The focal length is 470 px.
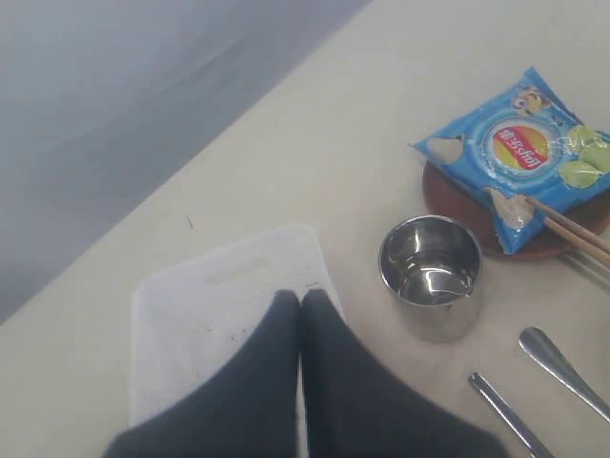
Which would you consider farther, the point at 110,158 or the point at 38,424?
the point at 110,158

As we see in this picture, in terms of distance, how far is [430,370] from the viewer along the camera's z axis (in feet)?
1.133

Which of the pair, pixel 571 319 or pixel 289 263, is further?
pixel 289 263

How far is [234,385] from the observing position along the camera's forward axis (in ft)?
0.236

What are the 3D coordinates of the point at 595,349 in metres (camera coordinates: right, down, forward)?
(0.196, 0.095, 0.319)

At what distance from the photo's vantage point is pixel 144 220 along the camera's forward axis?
20.65 inches

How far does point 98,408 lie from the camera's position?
42.3cm

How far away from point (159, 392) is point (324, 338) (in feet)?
0.931

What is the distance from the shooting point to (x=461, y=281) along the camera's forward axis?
0.348 m

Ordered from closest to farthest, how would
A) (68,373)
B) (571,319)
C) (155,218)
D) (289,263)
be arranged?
(571,319) → (289,263) → (68,373) → (155,218)

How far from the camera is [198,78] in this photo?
0.574 meters

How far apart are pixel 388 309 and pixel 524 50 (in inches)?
12.09

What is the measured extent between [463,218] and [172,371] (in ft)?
0.848

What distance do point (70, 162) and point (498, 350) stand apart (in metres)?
0.474

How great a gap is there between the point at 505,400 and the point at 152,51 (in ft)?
1.561

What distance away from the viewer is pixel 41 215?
54.6 cm

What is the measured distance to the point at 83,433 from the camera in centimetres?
41.5

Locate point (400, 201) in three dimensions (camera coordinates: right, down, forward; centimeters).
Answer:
(9.0, -0.6, 43.2)

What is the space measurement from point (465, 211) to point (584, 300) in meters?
0.105

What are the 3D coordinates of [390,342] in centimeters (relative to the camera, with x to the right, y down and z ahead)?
(6.8, 10.4, 36.6)

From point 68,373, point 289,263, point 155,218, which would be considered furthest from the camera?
point 155,218

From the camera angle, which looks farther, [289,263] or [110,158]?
[110,158]

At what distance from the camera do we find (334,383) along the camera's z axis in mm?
73
